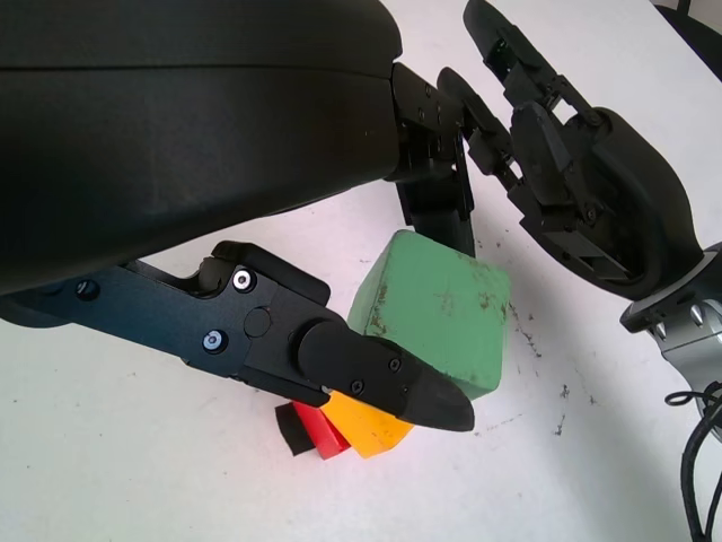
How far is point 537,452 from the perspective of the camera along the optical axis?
0.287 m

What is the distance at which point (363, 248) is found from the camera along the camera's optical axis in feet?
1.008

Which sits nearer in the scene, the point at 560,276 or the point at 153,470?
the point at 153,470

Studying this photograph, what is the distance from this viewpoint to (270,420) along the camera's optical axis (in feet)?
0.814

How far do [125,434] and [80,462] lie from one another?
0.022 metres

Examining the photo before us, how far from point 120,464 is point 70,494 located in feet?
0.074

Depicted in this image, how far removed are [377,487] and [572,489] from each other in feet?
0.440

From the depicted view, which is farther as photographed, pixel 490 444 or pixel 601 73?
pixel 601 73

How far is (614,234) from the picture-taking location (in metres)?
0.209

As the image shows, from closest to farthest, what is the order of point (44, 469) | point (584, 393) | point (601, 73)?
1. point (44, 469)
2. point (584, 393)
3. point (601, 73)

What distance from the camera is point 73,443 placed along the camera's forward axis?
0.716 feet

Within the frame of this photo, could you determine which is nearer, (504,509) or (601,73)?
(504,509)

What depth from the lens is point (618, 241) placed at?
211 mm

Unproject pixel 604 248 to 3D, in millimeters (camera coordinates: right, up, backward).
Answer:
(115, 8, -207)

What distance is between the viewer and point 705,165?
0.491m

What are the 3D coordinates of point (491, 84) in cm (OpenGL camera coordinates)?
(12.9, 17.9, -43.2)

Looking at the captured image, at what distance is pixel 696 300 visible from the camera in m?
0.203

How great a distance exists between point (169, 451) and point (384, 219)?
199 millimetres

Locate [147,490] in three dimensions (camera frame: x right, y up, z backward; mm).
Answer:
(-106, -112, -219)

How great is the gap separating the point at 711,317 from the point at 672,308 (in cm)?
1.5

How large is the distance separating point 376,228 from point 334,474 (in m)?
0.163

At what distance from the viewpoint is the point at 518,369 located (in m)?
0.310

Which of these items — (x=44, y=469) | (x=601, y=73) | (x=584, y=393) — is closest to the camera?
(x=44, y=469)
